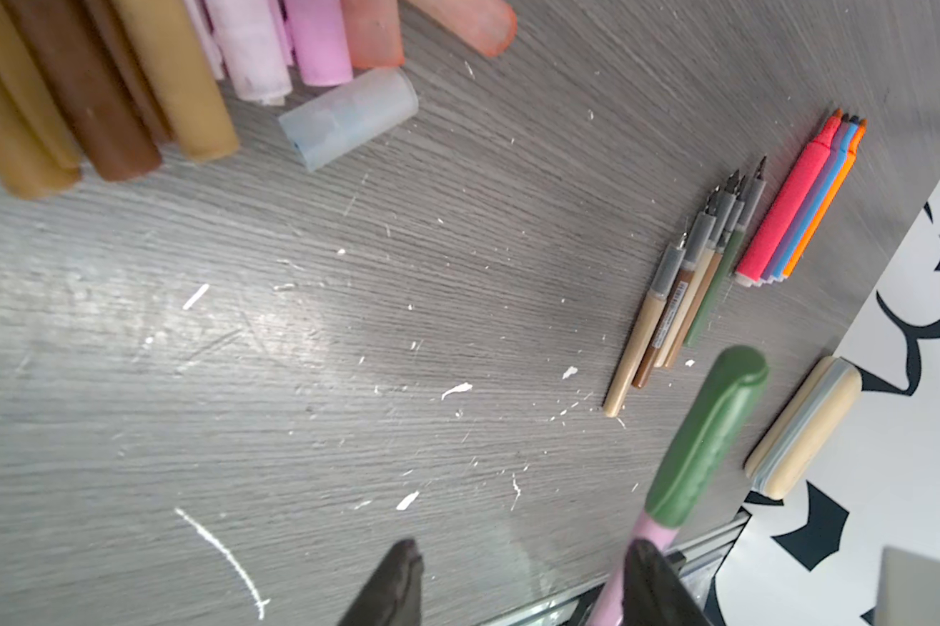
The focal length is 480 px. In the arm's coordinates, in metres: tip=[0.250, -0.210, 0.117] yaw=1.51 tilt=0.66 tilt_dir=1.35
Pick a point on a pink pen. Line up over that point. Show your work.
Pink pen: at (308, 22)
Going straight down, the gripper lands at: (324, 313)
Error right in the image ≈ 0.009 m (measured parallel to the ground, though from here the point appears left of the landing spot)
Error up in the image ≈ 0.084 m
Image right, in the arm's axes = (cos(yaw), sin(yaw)) = (cos(1.51), sin(1.51)) = (0.061, 0.998)
Image up, in the arm's axes = (-sin(yaw), cos(yaw)) = (-0.998, 0.061)
Move = error right × image right + error up × image up = 0.009 × (0.061, 0.998) + 0.084 × (-0.998, 0.061) = (-0.083, 0.014) m
Goal = tip + move = (0.250, -0.210) + (-0.083, 0.014) = (0.167, -0.196) m
Distance to move = √((-0.083)² + 0.014²) = 0.084 m
Already lined up (within 0.02 m)? 0.084 ≥ 0.02, so no
